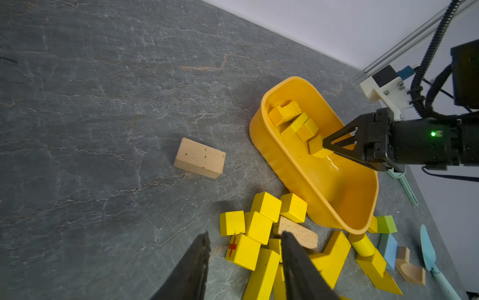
Operator: How much should the hand move in the plane at right angles to the fingers to point right at the red cross at pixel (x=232, y=246)?
(1) left: 1 cm, up: 11 cm
(2) left: 1 cm, down: 11 cm
Robot: 2
Operator: Would the red cross at pixel (x=232, y=246) remain out ahead of the end effector after it moves 9.5 cm forward?
(1) Yes
(2) No
Robot: 2
